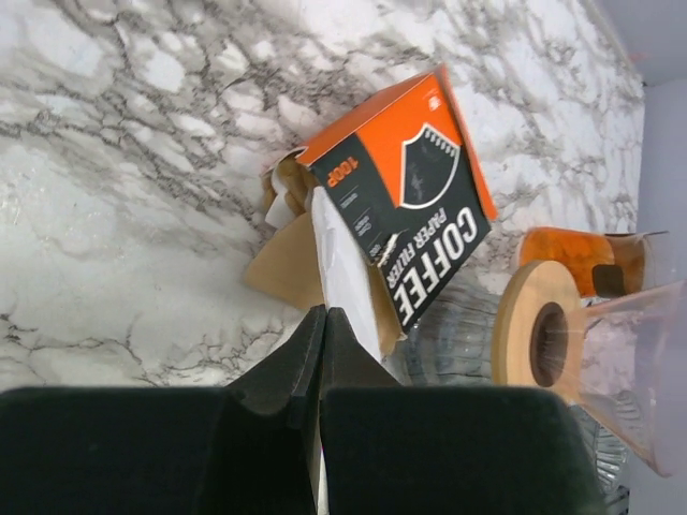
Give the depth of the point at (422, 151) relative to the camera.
Around 28.3cm.

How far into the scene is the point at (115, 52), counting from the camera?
Around 21.3cm.

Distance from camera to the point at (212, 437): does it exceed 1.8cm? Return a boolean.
True

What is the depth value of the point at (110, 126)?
Around 21.2cm.

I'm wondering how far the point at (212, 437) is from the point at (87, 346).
Around 21.3cm.

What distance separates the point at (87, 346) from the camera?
Around 20.8cm.

